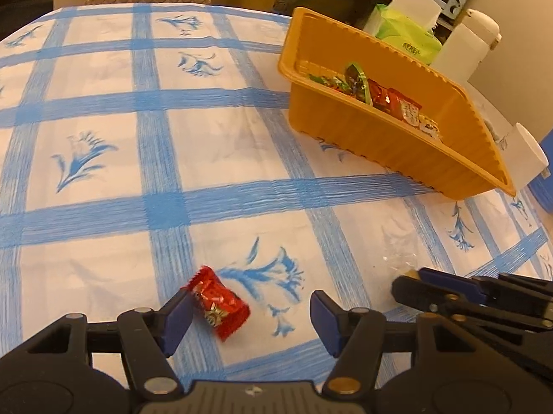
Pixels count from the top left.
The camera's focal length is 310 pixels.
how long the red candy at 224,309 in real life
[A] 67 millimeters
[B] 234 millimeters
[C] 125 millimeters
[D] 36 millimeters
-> D
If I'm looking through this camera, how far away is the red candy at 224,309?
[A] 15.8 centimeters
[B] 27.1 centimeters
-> A
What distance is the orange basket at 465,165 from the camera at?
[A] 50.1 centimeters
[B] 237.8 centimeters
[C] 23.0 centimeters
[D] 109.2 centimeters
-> C
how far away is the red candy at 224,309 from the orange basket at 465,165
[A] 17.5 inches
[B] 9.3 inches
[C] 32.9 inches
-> B
